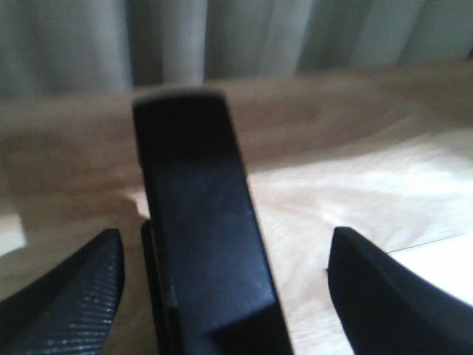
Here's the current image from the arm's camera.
Please give the horizontal and the vertical move that line up the jaws with the stapler at column 196, row 222. Give it in m. Reply in plain English. 0.011 meters left and 0.004 meters up.
lateral delta fingertips to the light-wood top board at column 332, row 186
Give it in m. Reply in plain English. Roughly 0.069 meters right.
if the hand moves 0.08 meters straight ahead, does it still fall short of the light-wood top board at column 332, row 186
(Y/N) Y
Ignoring left-right and up-down, how far ahead of the fingers along the gripper's axis is the stapler at column 196, row 222 in m? Reply in plain English. Roughly 0.012 meters.
